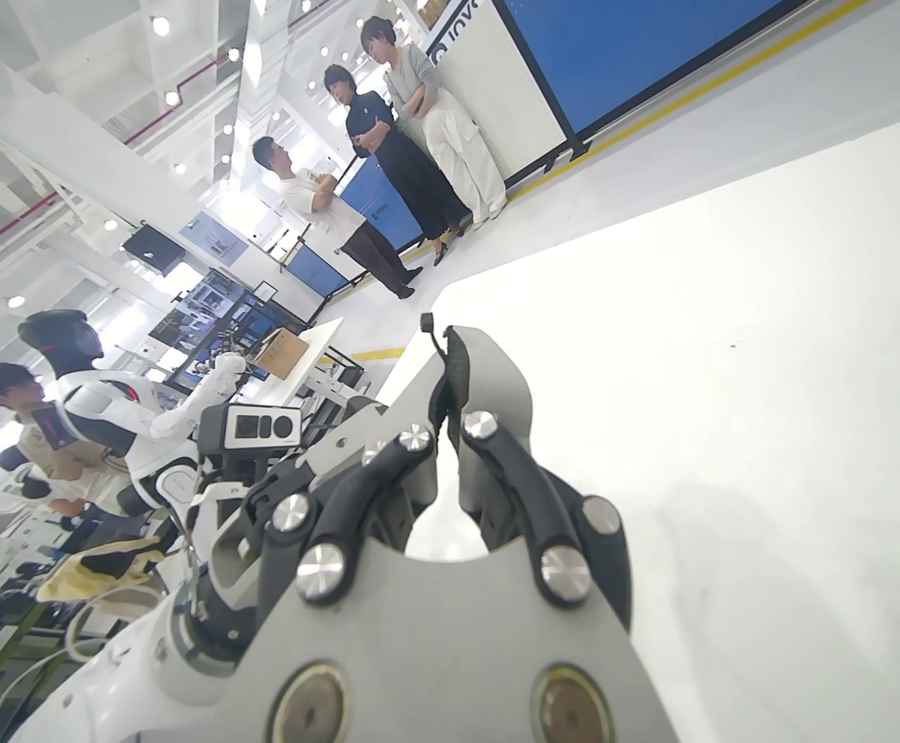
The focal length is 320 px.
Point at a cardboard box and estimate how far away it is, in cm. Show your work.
Location: (283, 349)
Edges: (266, 371), (293, 334)
Size in pixels = √((293 − 266)² + (371 − 334)²) = 46 px
Physical size ≈ 22.4 cm
Depth = focal length × physical size / size in pixels = 320 × 22.4 / 46 = 155.8 cm
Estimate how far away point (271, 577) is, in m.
0.06
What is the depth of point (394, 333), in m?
2.67
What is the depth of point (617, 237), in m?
0.42
